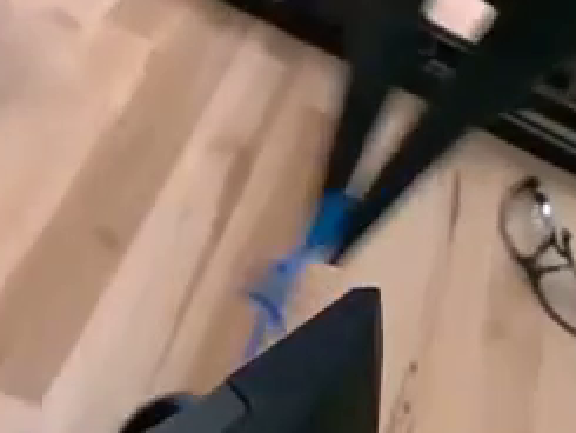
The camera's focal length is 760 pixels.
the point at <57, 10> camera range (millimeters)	524
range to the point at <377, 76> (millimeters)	160
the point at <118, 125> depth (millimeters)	487
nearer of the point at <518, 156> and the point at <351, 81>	point at <351, 81>
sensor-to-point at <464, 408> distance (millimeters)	449
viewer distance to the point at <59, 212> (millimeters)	441
